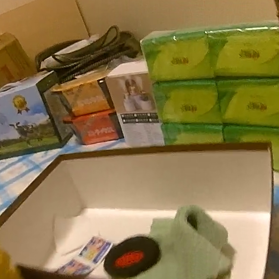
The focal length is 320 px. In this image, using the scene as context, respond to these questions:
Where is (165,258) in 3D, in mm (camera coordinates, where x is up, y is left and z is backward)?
(-143, -34, -376)

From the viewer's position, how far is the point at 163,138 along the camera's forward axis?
652mm

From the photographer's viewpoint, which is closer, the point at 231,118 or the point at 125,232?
the point at 125,232

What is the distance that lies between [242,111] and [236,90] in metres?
0.038

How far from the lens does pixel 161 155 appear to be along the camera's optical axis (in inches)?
18.32

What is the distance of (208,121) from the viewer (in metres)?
0.580

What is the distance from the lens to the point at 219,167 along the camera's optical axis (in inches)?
17.33

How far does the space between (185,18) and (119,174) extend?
0.981m

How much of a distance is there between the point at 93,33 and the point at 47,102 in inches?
45.56

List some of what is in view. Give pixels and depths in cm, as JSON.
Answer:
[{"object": "pale green soft cloth", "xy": [196, 243], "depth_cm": 32.6}]

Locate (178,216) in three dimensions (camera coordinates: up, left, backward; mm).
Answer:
(-81, -43, -338)

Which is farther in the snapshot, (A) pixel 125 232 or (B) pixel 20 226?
(A) pixel 125 232

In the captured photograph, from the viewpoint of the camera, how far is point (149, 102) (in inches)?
26.58

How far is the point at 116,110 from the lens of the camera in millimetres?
738

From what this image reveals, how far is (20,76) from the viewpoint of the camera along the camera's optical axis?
59.40 inches

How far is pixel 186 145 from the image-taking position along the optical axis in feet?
1.463

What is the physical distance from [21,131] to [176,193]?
0.586 m

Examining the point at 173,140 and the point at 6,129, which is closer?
the point at 173,140
